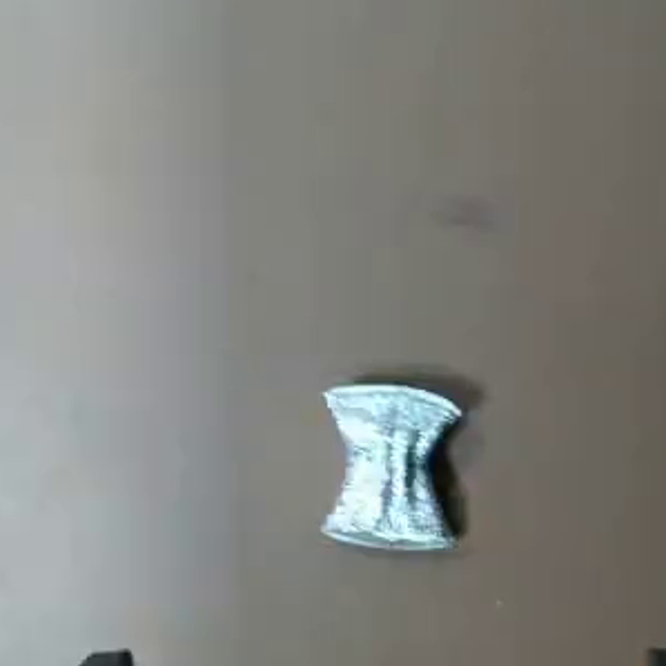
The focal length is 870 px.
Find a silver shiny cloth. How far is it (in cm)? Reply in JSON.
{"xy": [390, 422], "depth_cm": 60.8}
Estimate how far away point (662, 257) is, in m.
0.608
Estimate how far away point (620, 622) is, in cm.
63.0
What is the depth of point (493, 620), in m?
0.633
